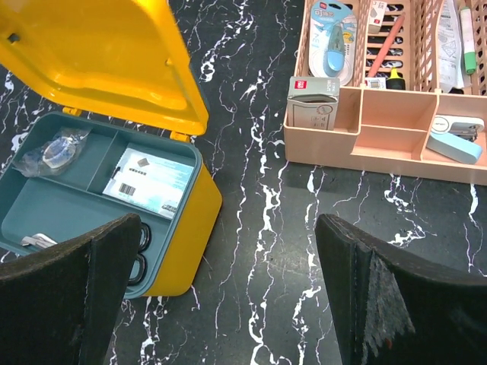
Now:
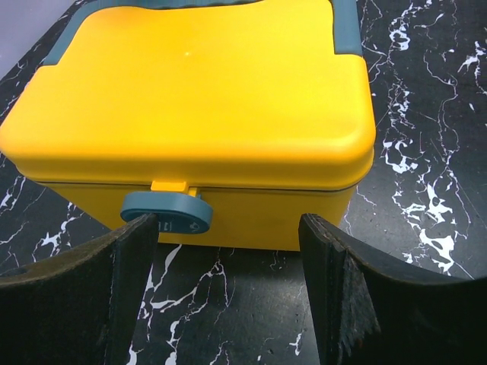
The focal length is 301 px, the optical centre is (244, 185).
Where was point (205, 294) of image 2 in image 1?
hidden
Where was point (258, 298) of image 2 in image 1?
hidden
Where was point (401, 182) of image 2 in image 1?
hidden
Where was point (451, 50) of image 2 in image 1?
[240, 80]
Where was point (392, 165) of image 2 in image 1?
hidden
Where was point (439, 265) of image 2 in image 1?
hidden
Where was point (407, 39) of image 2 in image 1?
[213, 71]
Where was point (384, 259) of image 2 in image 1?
on the gripper
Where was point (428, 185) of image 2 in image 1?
hidden
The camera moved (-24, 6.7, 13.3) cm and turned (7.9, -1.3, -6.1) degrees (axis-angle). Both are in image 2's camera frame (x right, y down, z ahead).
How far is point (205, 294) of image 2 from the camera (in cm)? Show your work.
Same point in image 1: hidden, so can't triangulate
Estimated depth ≈ 26.0 cm
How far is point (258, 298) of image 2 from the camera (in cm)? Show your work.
Same point in image 1: hidden, so can't triangulate
Estimated depth ≈ 25.3 cm
